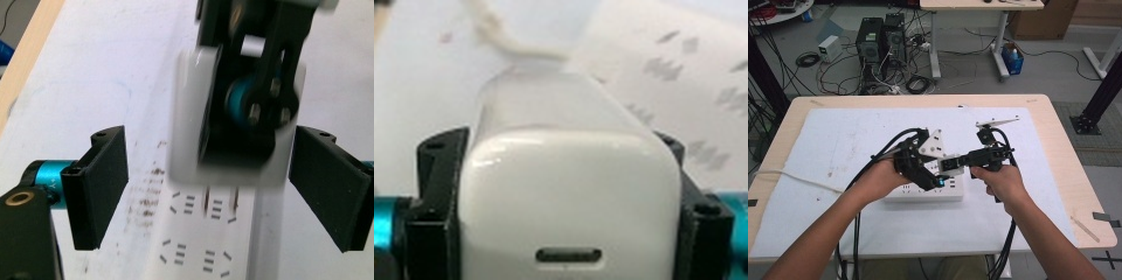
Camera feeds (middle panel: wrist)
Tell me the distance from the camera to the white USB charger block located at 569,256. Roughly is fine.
0.08 m.
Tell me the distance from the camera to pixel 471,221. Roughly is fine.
0.08 m.
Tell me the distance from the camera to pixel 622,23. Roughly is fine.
0.28 m.
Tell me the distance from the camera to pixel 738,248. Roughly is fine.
0.09 m.
